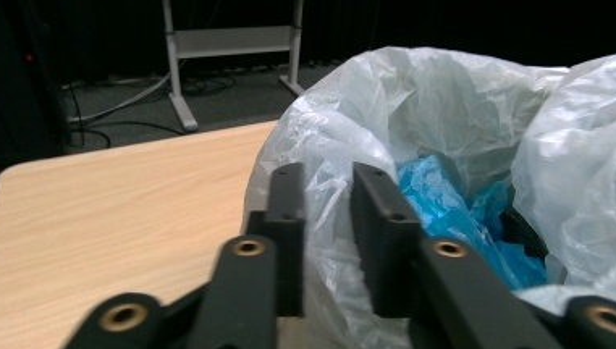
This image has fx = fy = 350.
Depth reading at the spot at (52, 26), in centimetres? 178.1
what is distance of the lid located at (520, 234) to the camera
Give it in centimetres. Not visible.
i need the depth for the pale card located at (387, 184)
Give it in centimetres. Not in frame.
Could you tell me how far apart the spot at (480, 281) and the spot at (417, 330) really are, in centimetres? 2.0
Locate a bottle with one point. Can't see any bottle.
Locate the blue stuff with one point. (445, 217)
Depth of the bag located at (440, 96) from the viewer, in centimetres? 23.3
